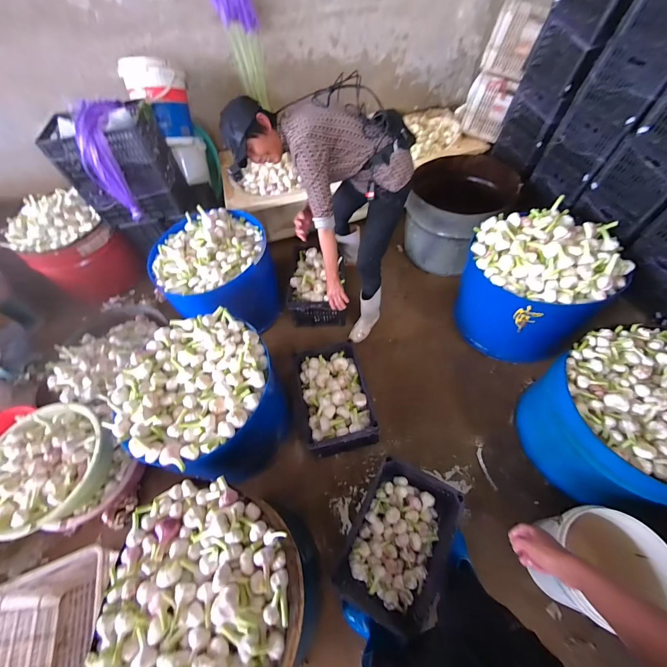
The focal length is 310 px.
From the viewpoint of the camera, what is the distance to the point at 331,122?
1.086 m

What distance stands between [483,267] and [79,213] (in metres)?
2.133

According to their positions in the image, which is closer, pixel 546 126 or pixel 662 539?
pixel 662 539

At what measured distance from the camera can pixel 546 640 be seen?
41.52 inches

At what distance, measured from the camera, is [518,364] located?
5.083 feet

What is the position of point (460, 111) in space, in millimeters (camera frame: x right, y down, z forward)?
(859, -1504, 2100)

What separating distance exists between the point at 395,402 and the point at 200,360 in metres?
1.036

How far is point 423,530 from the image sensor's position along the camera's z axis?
1.131m

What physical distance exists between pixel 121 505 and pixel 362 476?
102.6 cm

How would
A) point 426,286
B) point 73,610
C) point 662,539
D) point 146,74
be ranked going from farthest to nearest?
1. point 426,286
2. point 146,74
3. point 73,610
4. point 662,539

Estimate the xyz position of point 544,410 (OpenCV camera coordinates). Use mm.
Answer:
(802, 294, 1179)

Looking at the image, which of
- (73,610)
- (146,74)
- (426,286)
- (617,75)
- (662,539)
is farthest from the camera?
(426,286)

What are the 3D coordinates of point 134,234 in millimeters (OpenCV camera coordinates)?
(-1124, -561, 1756)

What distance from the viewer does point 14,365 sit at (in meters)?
1.594

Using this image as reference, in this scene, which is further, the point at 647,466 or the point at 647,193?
the point at 647,193

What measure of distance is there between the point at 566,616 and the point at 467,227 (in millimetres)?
1658

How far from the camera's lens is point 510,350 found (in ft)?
4.898

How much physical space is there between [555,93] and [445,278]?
1009mm

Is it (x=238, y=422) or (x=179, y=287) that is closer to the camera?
(x=238, y=422)

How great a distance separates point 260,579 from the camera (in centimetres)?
80.0

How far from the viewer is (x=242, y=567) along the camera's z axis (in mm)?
820

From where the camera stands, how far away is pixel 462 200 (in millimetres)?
2025

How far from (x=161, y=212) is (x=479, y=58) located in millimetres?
2282
